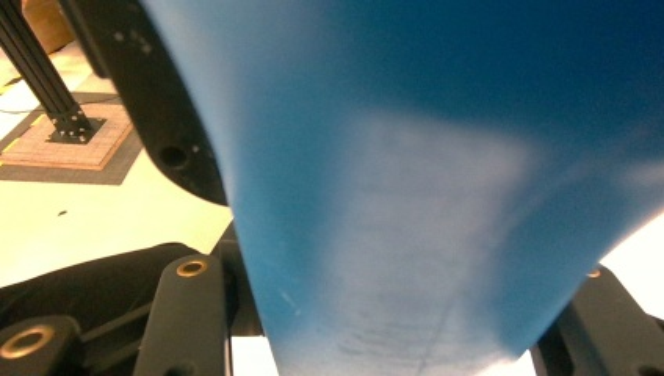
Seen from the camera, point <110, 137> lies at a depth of 61.3 inches.
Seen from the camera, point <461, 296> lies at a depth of 2.5 inches.
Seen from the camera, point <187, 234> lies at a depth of 47.2 inches.
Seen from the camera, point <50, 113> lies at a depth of 59.0 inches.
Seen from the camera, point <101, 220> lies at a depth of 48.3 inches.
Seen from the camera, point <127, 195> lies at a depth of 51.9 inches.
